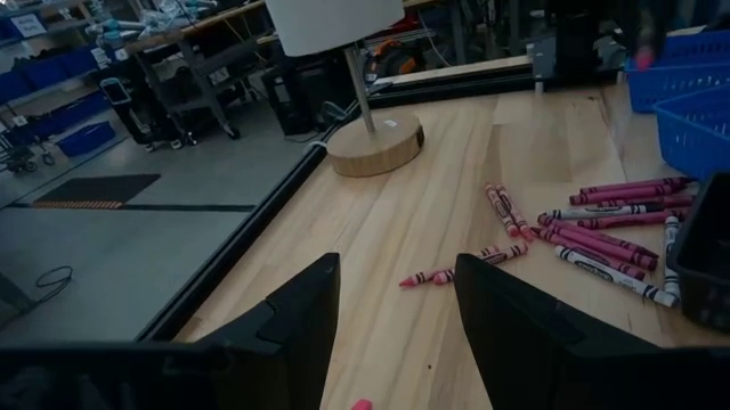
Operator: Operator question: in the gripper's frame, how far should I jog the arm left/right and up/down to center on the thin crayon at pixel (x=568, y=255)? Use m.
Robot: 0.150 m right / 0.080 m down
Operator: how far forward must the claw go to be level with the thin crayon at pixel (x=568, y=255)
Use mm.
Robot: 167 mm
